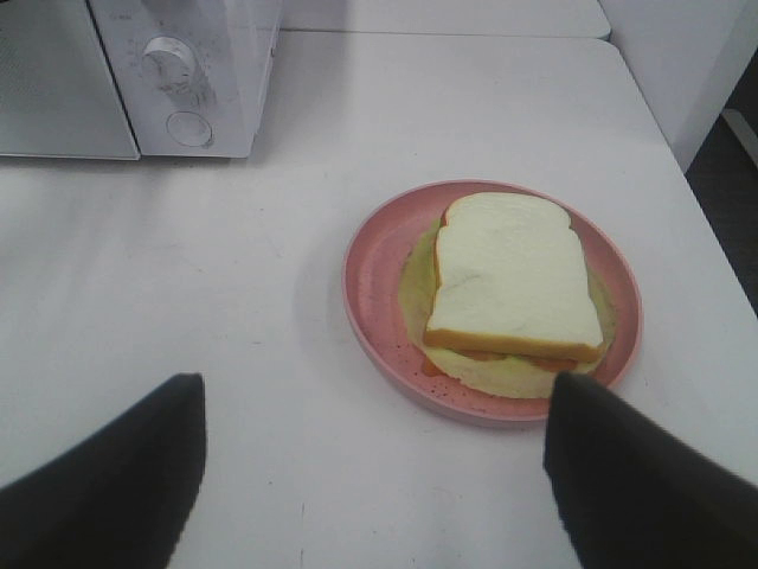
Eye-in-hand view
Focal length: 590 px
How far apart are the jaw tips and the pink plate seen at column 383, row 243, in cm? Round it. -> 34 cm
The gripper needs to line up with the round button seen at column 187, row 129; what side-to-side move does that take, in cm? Round it. -> Left by 15 cm
Distance, please: fingertips to the microwave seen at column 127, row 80. Answer in cm. Round it. -> 42 cm
Along the approach direction, how far is the round button seen at column 187, row 129 past the fingertips, in cm? Round it. -> 40 cm
